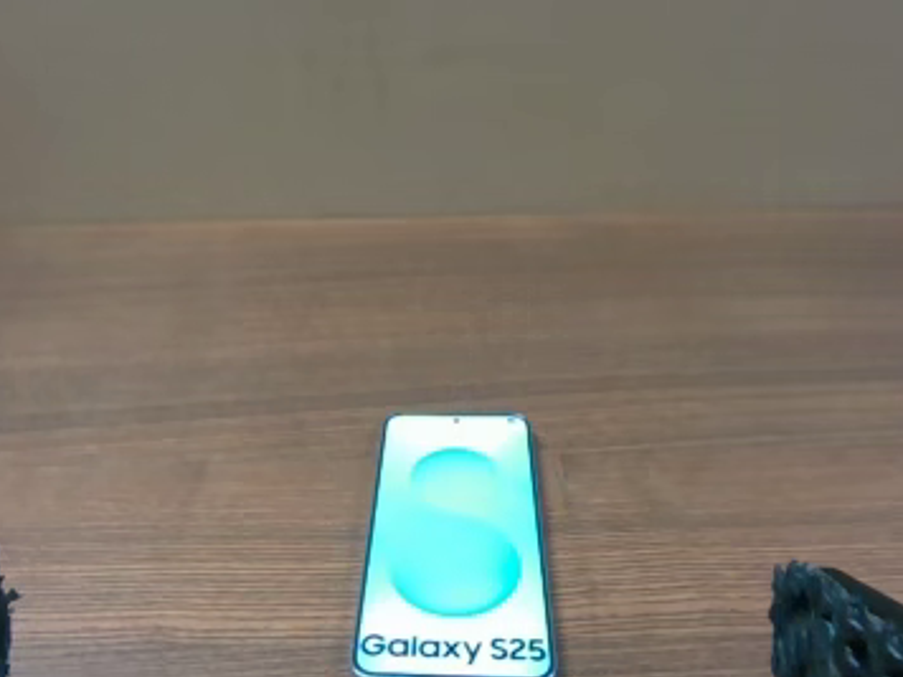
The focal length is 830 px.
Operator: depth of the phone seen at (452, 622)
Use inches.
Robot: 11.5in.
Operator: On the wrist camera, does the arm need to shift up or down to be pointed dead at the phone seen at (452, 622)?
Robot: Down.
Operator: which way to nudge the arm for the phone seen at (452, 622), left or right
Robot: Right.
